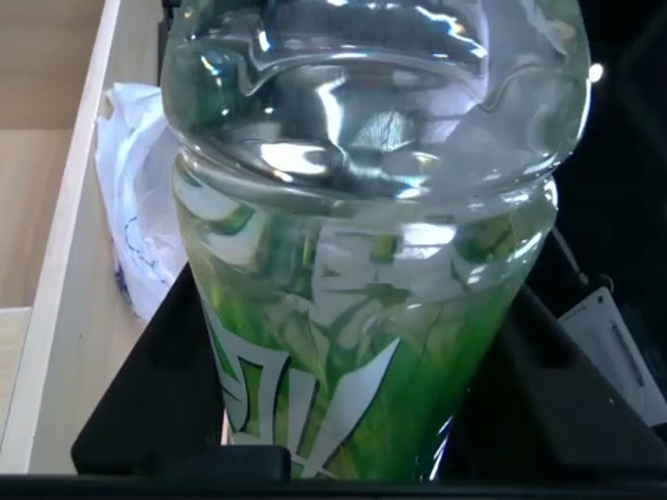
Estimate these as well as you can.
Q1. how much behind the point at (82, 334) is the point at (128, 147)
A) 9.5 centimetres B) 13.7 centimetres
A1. A

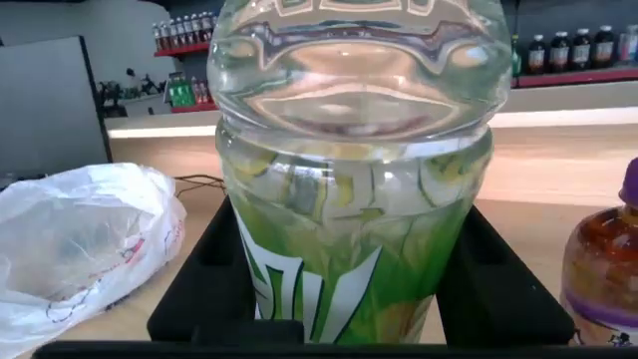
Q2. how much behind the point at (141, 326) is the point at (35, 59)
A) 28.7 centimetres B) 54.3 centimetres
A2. A

